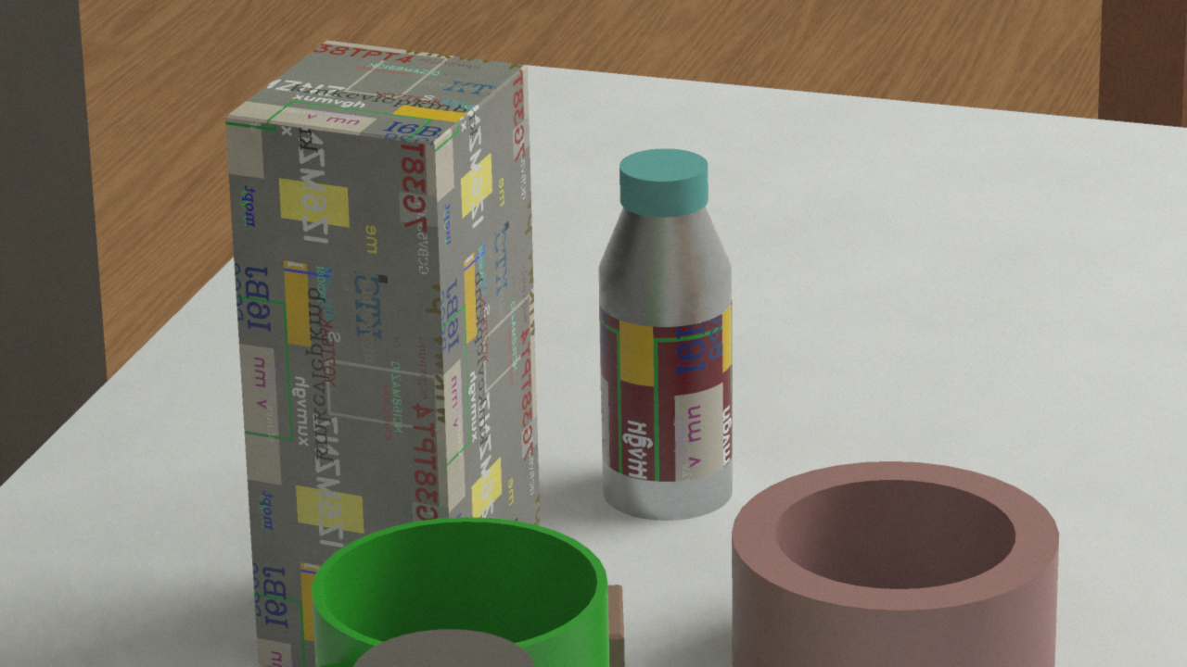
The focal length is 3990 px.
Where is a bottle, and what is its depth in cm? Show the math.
Pixel: (666, 344)
Edge pixels: (663, 148), (668, 520)
Apparent size = √((668 − 663)² + (520 − 148)²) = 372 px
True size ≈ 12.9 cm
Distance from the camera = focal length × true size / apparent size = 3990 × 12.9 / 372 = 138.4 cm
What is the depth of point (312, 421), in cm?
124.5
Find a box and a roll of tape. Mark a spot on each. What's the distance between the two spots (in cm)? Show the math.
Box: at (379, 309), depth ≈ 121.9 cm
Roll of tape: at (894, 550), depth ≈ 130.8 cm
Difference across the image ≈ 18.2 cm
Depth difference = 130.8 − 121.9 = 8.9 cm
Total distance = √(difference across the image² + depth difference²) = √(18.2² + 8.9²) = 20.3 cm
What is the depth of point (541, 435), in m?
1.443
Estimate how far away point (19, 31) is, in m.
1.809
